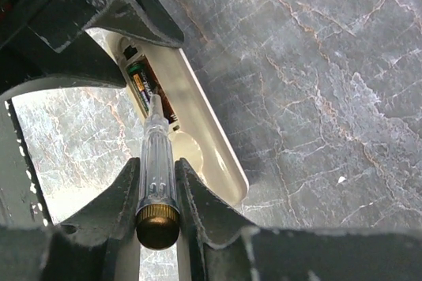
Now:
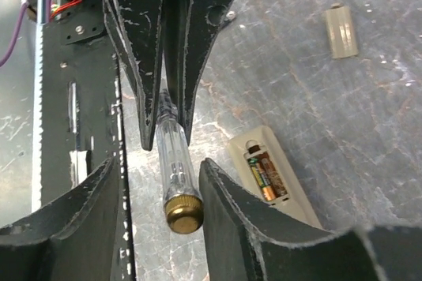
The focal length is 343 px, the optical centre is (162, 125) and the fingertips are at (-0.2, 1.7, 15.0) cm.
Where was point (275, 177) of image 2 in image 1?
[160, 92]
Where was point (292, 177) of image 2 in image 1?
[192, 87]
